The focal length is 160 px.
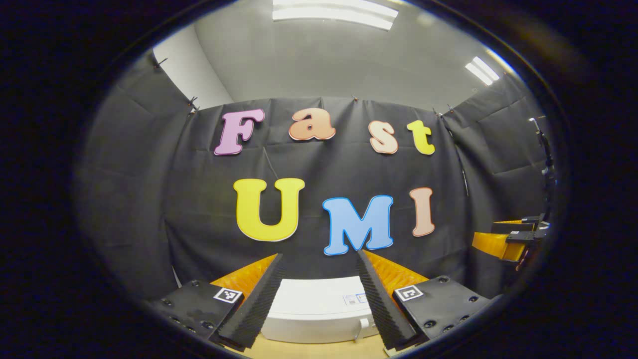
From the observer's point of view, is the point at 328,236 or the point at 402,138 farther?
the point at 402,138

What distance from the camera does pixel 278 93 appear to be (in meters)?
2.294

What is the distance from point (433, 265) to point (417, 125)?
110.4 centimetres

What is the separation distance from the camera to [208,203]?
658mm

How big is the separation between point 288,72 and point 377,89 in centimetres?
142.4

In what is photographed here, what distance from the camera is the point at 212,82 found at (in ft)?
5.329

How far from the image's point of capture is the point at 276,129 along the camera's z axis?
86.9 centimetres

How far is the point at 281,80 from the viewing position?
79.51 inches

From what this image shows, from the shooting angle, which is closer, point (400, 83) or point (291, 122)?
point (291, 122)

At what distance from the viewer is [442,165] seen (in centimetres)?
86.3

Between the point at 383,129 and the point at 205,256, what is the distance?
1.331 meters

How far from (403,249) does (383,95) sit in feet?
8.392

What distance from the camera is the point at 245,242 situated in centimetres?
63.3

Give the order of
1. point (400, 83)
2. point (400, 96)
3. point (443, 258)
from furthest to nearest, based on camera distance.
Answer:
point (400, 96)
point (400, 83)
point (443, 258)

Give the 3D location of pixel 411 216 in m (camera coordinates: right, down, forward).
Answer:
(0.508, 0.209, 0.753)

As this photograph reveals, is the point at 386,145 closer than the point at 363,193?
No

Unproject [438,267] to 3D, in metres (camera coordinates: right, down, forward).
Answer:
(0.732, 0.590, 0.629)

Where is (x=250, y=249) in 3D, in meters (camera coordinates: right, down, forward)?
(-0.314, 0.347, 0.628)

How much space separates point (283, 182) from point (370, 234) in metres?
0.511

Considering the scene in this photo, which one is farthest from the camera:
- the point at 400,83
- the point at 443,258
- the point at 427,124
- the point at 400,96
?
the point at 400,96

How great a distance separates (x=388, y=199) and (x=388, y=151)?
0.329 metres

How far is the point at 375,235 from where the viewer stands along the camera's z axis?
28.00 inches

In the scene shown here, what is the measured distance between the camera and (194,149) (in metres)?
0.738
